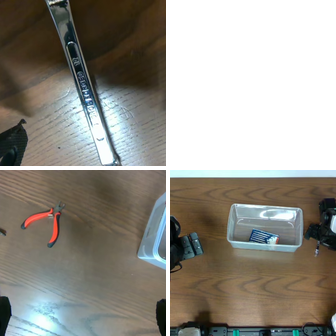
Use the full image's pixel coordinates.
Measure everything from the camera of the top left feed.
Question: In the wrist camera image, what side-to-side and up-down translation aligns the tool tip with the wrench shaft located at x=83, y=92 in cm? Use signs: + is left and up.
Answer: [0.9, 2.4]

Question: How far forward until the jaws are level with the wrench shaft located at x=83, y=92 in cm?
Answer: 1.5

